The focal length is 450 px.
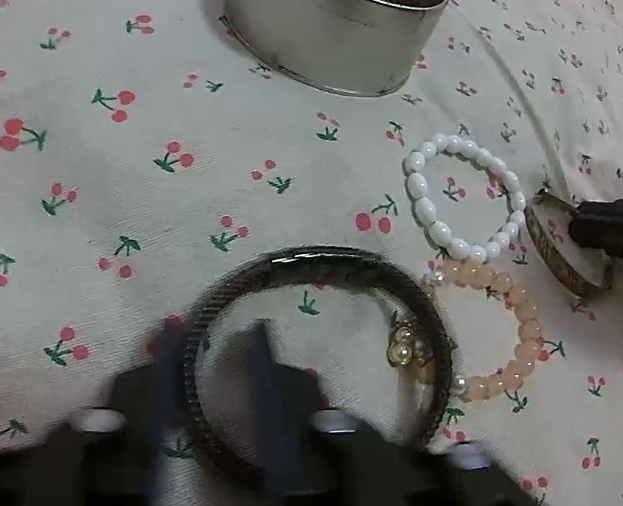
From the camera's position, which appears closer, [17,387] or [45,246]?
[17,387]

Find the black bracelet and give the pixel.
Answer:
[322, 351]

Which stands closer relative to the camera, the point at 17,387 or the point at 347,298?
the point at 17,387

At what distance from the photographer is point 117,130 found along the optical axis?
0.448ft

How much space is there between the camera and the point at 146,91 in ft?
0.478

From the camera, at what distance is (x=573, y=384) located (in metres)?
0.157

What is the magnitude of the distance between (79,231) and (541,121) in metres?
0.236

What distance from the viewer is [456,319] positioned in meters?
0.156

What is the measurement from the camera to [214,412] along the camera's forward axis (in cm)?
11.0

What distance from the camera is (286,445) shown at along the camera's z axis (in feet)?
0.255

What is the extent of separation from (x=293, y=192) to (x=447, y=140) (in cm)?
8.2

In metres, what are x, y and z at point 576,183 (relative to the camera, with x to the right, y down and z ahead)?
(0.150, -0.034, 0.220)

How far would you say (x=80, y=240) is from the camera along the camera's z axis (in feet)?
0.401

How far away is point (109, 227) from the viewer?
126 millimetres

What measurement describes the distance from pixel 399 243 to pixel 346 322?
1.46 inches

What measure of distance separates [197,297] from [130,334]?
0.022 meters

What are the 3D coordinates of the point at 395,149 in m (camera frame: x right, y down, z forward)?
(0.034, -0.040, 0.176)

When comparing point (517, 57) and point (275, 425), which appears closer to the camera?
point (275, 425)
